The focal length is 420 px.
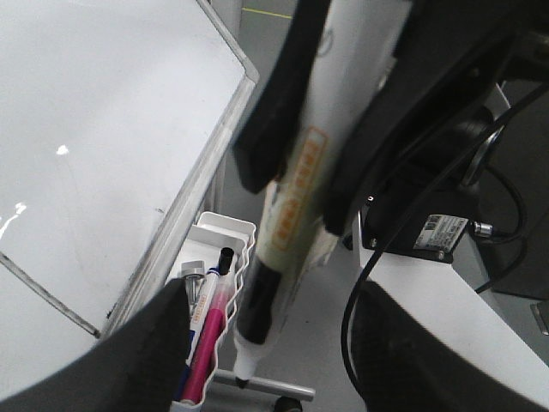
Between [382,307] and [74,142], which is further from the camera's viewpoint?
[74,142]

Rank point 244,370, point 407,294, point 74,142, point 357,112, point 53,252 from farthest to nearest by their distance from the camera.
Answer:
point 407,294
point 74,142
point 53,252
point 244,370
point 357,112

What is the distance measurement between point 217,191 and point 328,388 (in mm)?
758

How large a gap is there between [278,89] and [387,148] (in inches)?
1.11

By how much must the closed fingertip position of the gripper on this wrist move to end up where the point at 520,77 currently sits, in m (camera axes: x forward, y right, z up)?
(0.021, 0.079, 0.069)

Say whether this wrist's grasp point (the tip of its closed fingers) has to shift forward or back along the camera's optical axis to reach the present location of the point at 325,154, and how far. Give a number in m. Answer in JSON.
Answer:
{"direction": "back", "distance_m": 0.018}

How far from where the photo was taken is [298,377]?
1152mm

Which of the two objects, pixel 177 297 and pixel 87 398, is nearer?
pixel 87 398

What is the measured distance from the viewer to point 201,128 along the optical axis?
374 mm

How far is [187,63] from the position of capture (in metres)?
0.397

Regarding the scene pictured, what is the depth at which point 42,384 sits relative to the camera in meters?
0.066

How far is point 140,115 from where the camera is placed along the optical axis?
1.012ft

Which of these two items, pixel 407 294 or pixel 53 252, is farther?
pixel 407 294

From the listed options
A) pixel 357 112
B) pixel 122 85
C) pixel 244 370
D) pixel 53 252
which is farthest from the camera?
pixel 122 85

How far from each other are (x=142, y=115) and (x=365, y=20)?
0.827 ft

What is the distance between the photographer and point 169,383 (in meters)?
0.092

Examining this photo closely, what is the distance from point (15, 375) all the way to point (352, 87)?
0.177m

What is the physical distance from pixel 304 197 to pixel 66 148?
0.185 meters

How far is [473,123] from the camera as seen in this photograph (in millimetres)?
342

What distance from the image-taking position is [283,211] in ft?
0.358

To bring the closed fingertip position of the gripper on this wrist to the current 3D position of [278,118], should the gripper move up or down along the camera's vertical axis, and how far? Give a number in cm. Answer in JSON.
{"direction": "up", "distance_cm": 4.9}

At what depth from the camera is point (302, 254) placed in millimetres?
115

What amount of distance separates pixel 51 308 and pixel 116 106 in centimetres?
14.4

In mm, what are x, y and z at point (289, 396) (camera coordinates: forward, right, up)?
(1068, 36, -519)

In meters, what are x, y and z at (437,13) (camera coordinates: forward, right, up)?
(0.095, 0.036, 0.039)

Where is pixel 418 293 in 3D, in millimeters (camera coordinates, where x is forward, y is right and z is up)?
(432, 145, -107)

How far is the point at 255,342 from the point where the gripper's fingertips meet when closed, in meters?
0.020
